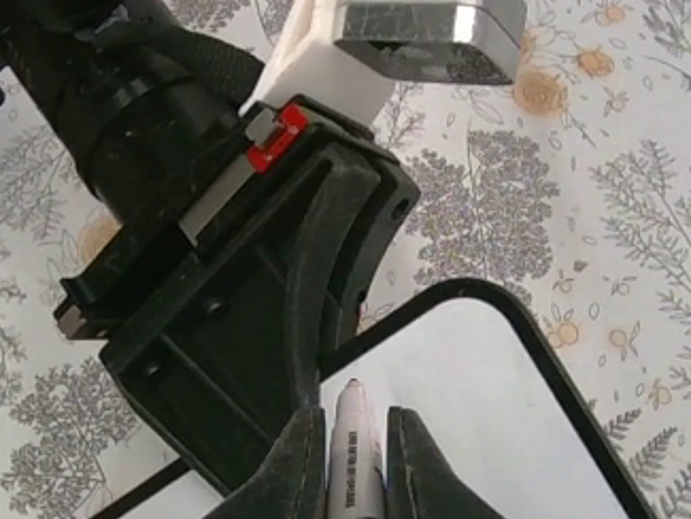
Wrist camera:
Looking at the spot at pixel (77, 292) and the spot at pixel (655, 192), what sits nearer the lens is the spot at pixel (77, 292).
The photo places the spot at pixel (171, 345) at a depth of 246 mm.
Relative to the camera, the spot at pixel (111, 322) sits at a depth of 247 mm.
Checking the spot at pixel (670, 249) against the spot at pixel (230, 39), the one with less depth is the spot at pixel (670, 249).
The distance separating the spot at pixel (111, 322) and the spot at pixel (670, 249) is roughly 289 mm.
The scene depth at the spot at pixel (468, 145) is 450 mm.
